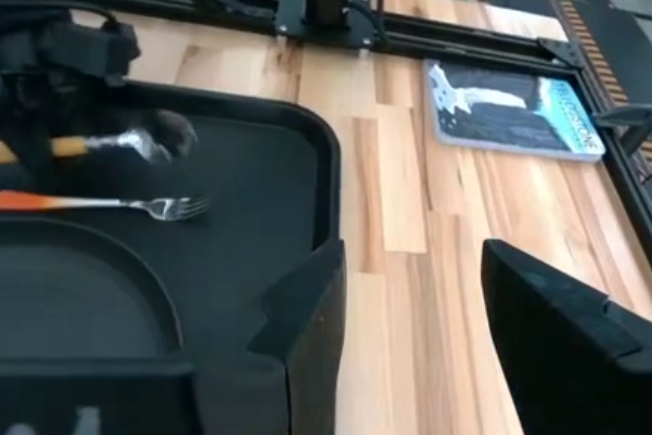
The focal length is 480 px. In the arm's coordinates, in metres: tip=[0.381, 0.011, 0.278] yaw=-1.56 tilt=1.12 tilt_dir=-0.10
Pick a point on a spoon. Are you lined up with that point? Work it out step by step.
Spoon: at (146, 134)
Going straight down, the gripper lands: below the image
Gap right in the image ≈ -0.175 m
Gap up in the image ≈ 0.274 m
Image right, in the arm's axes = (cos(yaw), sin(yaw)) = (cos(-1.56), sin(-1.56)) = (0.011, -1.000)
Image up, in the arm's axes = (-sin(yaw), cos(yaw)) = (1.000, 0.011)
Move = gap right * image right + gap up * image up = -0.175 * (0.011, -1.000) + 0.274 * (1.000, 0.011) = (0.272, 0.178) m
Target = tip + move = (0.381, 0.011) + (0.272, 0.178) = (0.653, 0.189) m
Length of the move = sqrt(0.272^2 + 0.178^2) = 0.325 m
Lined up (within 0.02 m)? 0.325 >= 0.02, so no
